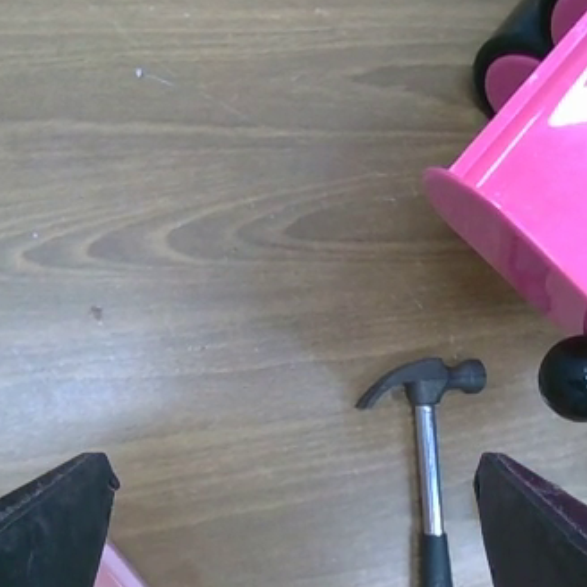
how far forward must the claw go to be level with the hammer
0.139m.

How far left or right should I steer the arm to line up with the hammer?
0.059m to the right.

